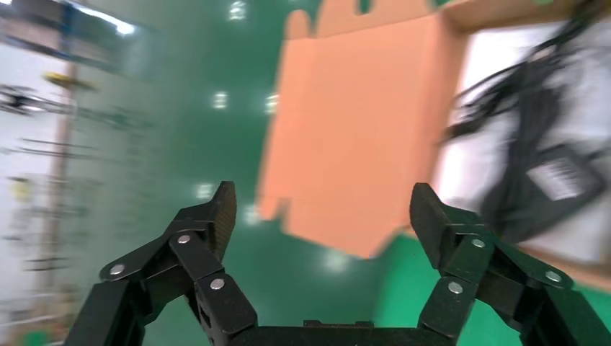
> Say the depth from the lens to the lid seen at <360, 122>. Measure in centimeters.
40.9
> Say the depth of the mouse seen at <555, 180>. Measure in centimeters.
27.0
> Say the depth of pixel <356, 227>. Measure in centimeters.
40.3
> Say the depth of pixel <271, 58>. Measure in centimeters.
54.6
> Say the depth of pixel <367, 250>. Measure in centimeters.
39.0
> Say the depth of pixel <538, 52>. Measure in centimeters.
28.5
